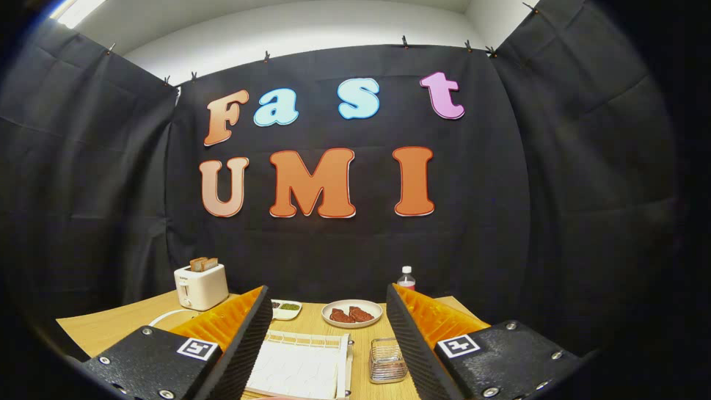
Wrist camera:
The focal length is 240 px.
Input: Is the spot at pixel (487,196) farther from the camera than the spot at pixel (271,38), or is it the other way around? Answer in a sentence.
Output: The spot at pixel (271,38) is the more distant one.
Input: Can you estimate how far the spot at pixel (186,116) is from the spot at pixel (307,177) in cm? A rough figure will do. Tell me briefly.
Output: Around 82 centimetres, point to point.
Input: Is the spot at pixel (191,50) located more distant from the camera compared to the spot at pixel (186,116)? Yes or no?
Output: Yes.
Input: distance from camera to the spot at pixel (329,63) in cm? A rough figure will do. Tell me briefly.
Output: 99 centimetres, roughly.
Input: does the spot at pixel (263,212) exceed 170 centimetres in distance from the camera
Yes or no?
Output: No.
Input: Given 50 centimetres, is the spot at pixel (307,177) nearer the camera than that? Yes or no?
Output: No.
